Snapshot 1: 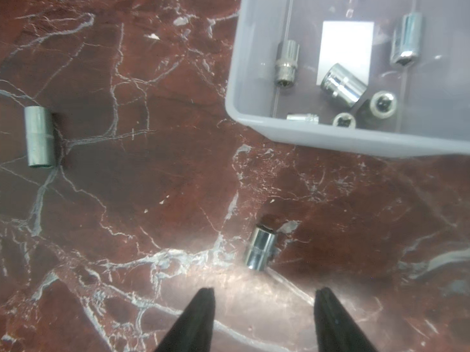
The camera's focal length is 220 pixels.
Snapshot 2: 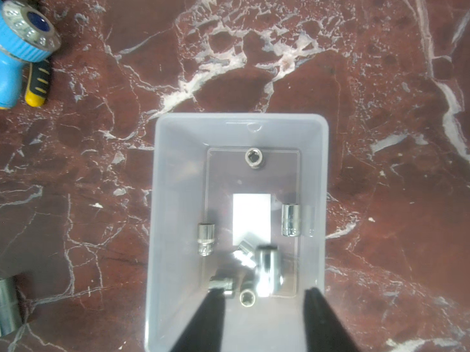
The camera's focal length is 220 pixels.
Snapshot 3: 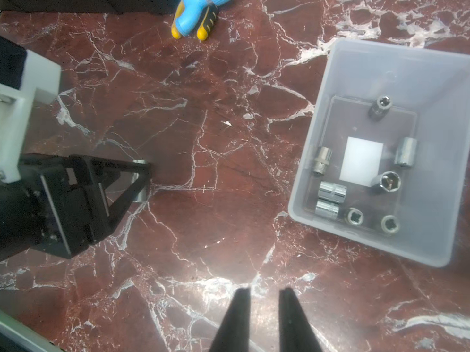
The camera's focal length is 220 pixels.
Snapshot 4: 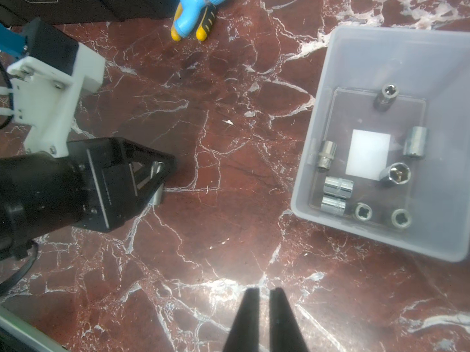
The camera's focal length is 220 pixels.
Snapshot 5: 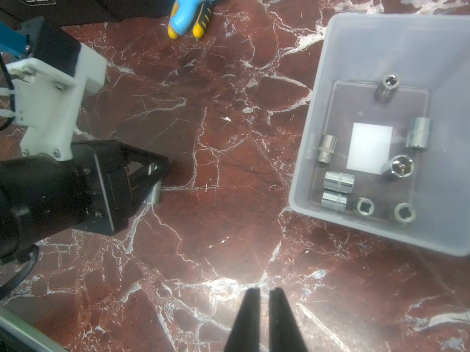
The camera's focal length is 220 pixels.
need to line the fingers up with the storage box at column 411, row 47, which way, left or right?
right
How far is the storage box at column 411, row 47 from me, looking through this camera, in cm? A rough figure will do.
about 17 centimeters
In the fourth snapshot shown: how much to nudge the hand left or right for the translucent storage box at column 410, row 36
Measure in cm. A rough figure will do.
11 centimeters to the right
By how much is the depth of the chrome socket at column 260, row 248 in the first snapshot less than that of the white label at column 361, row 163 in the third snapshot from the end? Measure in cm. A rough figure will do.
8 centimeters
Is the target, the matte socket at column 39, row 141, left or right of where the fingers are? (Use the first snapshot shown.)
left
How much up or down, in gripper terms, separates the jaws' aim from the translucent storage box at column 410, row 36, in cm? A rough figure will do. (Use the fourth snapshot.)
10 centimeters up
